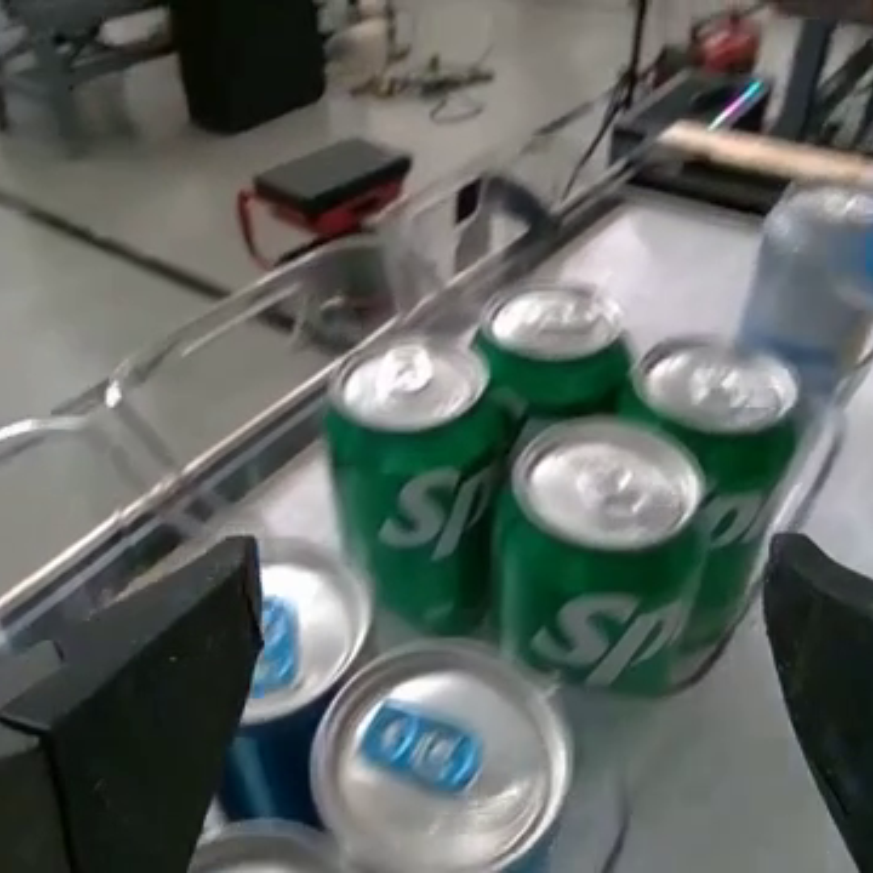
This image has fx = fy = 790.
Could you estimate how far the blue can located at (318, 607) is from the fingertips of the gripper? 91 millimeters
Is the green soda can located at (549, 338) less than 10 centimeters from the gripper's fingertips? no
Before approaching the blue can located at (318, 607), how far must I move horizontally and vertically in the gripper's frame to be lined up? 40 millimeters to the left and 46 millimeters down
